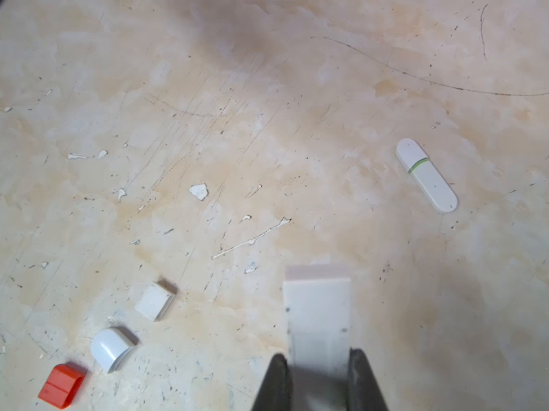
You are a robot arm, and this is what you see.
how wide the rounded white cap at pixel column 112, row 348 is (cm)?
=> 2.1 cm
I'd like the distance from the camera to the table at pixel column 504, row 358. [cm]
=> 19.4 cm
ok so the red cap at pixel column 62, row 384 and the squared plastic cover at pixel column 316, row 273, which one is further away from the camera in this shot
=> the red cap
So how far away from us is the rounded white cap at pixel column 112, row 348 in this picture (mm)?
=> 183 mm
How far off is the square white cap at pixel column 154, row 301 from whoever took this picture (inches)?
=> 7.6 in
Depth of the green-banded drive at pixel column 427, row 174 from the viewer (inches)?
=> 8.9 in
